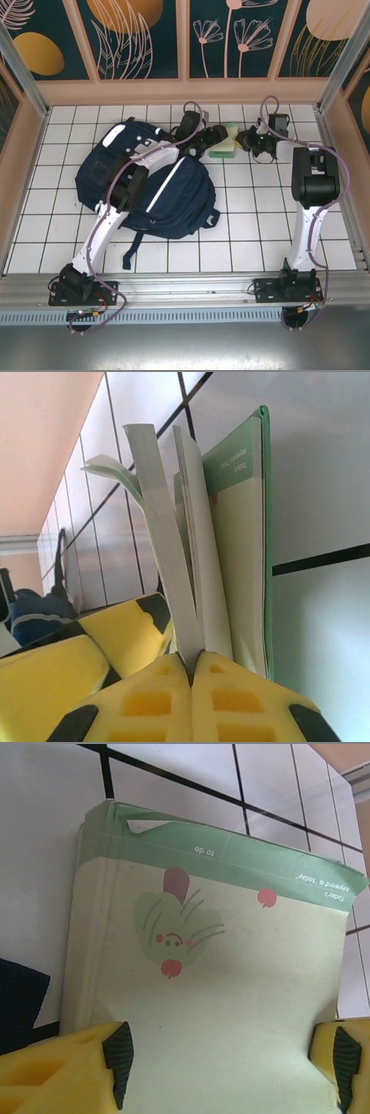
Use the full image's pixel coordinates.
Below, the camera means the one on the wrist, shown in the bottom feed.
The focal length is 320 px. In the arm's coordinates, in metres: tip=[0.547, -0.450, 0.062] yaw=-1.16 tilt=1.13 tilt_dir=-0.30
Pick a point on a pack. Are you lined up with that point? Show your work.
Pack: at (213, 971)
Where the gripper would land if it went straight down: (192, 1038)
Error right in the image ~ 0.002 m
Error up in the image ~ 0.021 m
Image right, in the arm's axes = (cos(yaw), sin(yaw)) = (cos(-1.16), sin(-1.16)) = (0.399, -0.917)
Image up, in the arm's axes = (-sin(yaw), cos(yaw)) = (0.917, 0.399)
Move = error right * image right + error up * image up = 0.002 * (0.399, -0.917) + 0.021 * (0.917, 0.399) = (0.020, 0.007) m
New position = tip + move = (0.547, -0.450) + (0.020, 0.007) = (0.567, -0.443) m
Length of the move = sqrt(0.020**2 + 0.007**2) = 0.021 m
Lined up (within 0.02 m)? 0.021 >= 0.02, so no
